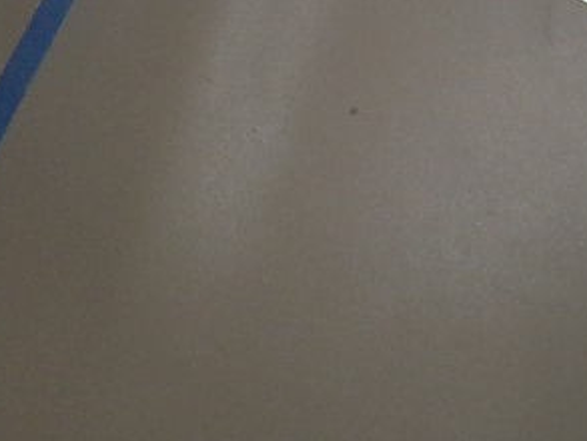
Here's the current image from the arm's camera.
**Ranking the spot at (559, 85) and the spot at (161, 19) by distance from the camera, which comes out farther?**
spot at (559, 85)

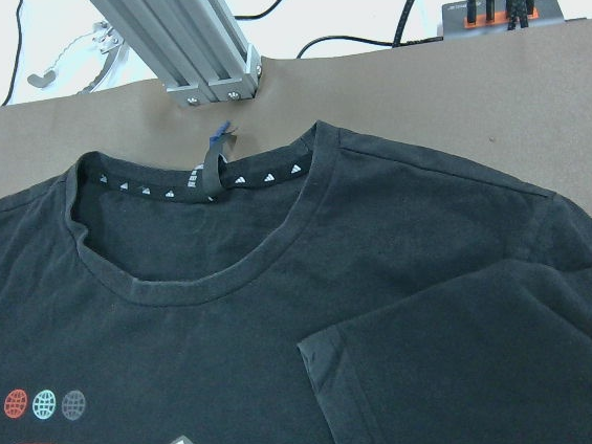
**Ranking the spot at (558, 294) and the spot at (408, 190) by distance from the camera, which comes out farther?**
spot at (408, 190)

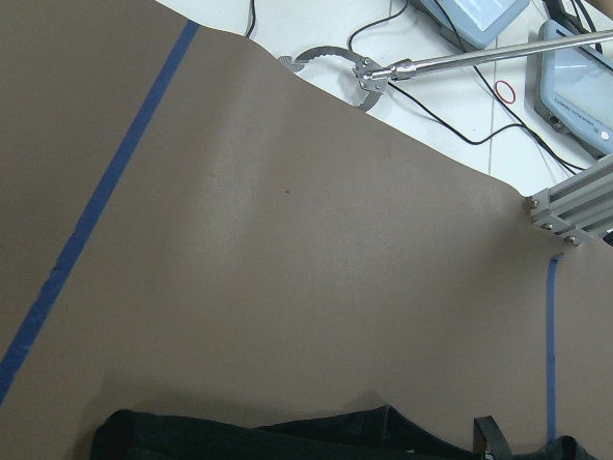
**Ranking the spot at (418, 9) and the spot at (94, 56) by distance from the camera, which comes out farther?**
spot at (418, 9)

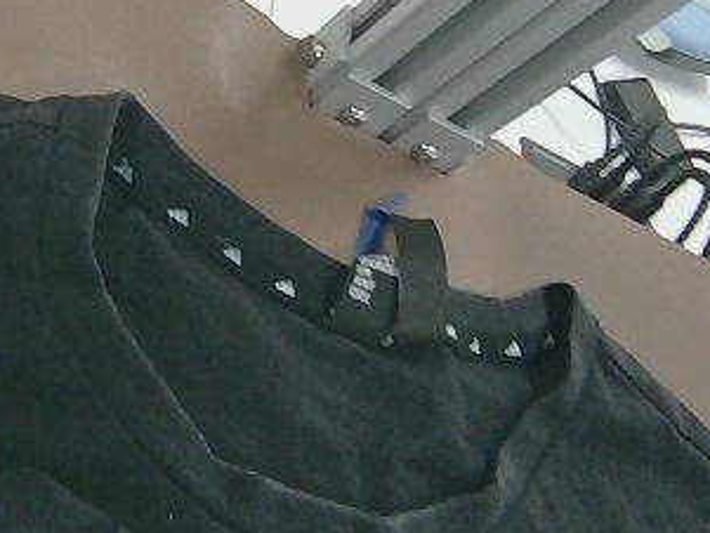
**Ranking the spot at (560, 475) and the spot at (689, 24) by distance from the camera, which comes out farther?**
spot at (689, 24)

